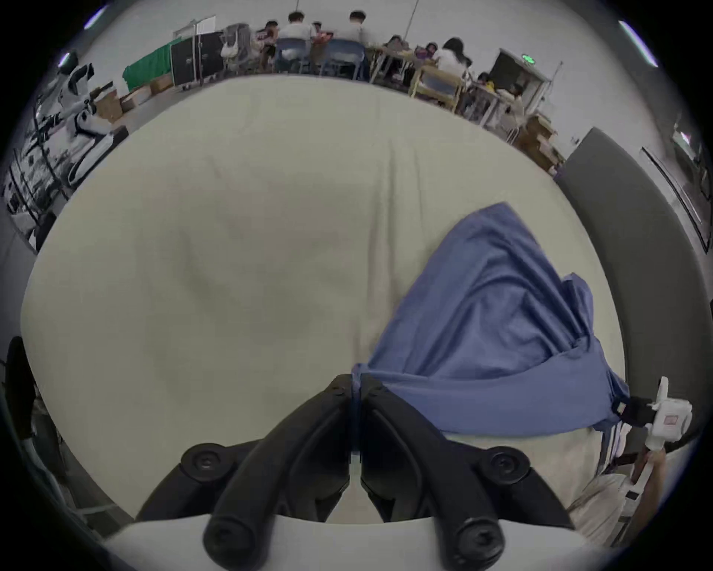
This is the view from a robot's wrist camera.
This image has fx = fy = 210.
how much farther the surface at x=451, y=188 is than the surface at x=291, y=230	0.113m
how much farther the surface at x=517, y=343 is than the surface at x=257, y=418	0.050m
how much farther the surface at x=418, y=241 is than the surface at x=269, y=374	0.097m
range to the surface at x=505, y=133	2.519m
